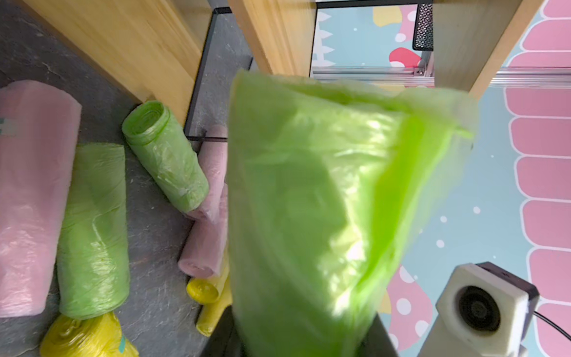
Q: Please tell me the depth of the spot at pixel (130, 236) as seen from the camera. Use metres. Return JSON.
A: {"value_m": 0.375}
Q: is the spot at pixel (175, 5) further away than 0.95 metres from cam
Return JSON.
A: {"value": false}
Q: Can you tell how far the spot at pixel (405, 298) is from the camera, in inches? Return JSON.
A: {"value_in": 29.8}
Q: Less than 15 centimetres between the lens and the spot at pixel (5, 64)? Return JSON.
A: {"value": false}
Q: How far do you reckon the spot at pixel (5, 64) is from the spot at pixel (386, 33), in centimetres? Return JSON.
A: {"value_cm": 78.2}
